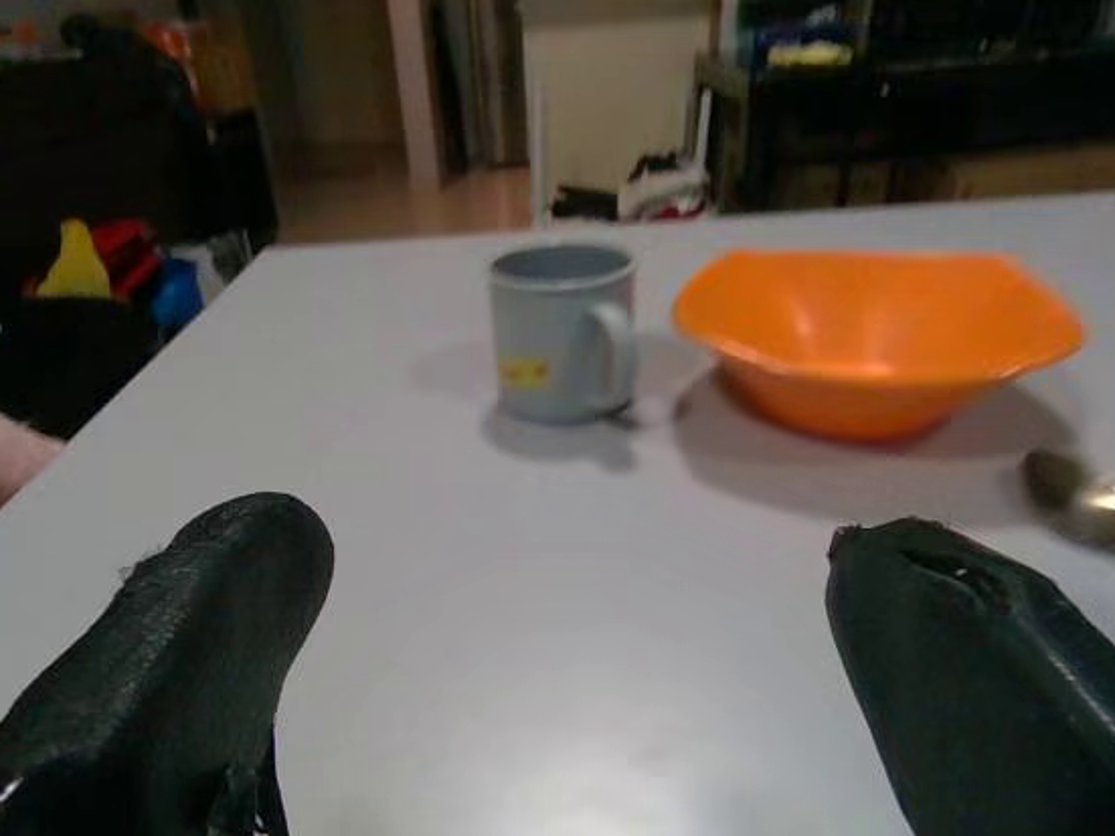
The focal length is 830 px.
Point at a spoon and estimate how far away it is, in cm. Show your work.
Position in the image: (1093, 507)
Edges: (1071, 536), (1096, 472)
Size in the image = sqrt((1096 - 1071)^2 + (536 - 472)^2) = 69 px
True size ≈ 2.9 cm
Distance from the camera = focal length * true size / size in the image = 830 * 2.9 / 69 = 34.9 cm
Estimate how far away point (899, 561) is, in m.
0.085
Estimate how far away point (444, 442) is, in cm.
43.3
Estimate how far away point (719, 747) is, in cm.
25.3
